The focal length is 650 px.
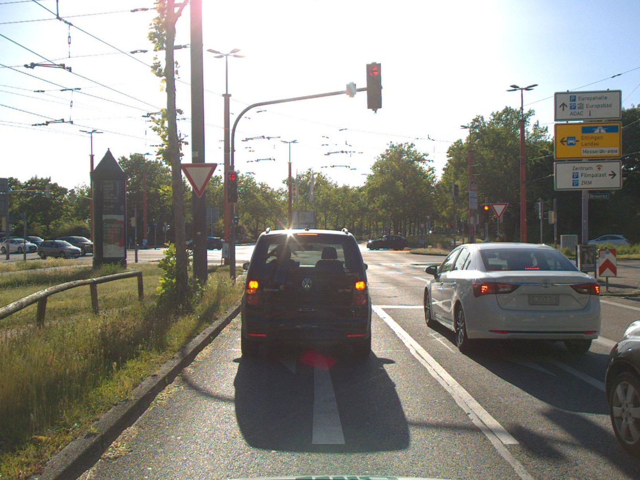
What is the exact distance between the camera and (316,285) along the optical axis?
7.96m

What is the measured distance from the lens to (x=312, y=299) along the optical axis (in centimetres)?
800

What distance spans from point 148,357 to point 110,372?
1035mm

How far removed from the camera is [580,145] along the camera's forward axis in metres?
22.5

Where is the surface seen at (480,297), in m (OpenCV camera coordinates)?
(2.09, 0.71, 8.47)

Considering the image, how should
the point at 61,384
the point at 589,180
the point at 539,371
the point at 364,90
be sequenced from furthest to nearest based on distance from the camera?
the point at 589,180
the point at 364,90
the point at 539,371
the point at 61,384

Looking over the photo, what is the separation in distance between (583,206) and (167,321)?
71031 millimetres

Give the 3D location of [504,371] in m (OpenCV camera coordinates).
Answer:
(2.21, 1.50, 7.76)

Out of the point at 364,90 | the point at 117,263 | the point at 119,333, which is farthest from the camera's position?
the point at 117,263

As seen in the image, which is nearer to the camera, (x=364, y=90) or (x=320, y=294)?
(x=320, y=294)

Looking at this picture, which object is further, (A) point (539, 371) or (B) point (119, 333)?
(B) point (119, 333)

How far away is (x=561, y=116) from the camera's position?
2251cm

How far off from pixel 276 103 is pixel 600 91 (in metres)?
11.8

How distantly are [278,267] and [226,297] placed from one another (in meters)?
4.49

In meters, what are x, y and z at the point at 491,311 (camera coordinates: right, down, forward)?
(2.19, 0.87, 8.29)

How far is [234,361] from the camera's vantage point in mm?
8184

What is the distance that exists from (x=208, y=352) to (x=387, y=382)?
267 centimetres

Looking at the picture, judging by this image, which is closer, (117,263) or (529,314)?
(529,314)

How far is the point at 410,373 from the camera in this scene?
7448 mm

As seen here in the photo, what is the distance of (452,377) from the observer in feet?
23.8

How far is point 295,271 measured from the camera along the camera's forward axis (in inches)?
382

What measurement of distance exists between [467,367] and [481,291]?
103 cm

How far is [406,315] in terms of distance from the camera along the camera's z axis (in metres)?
13.2
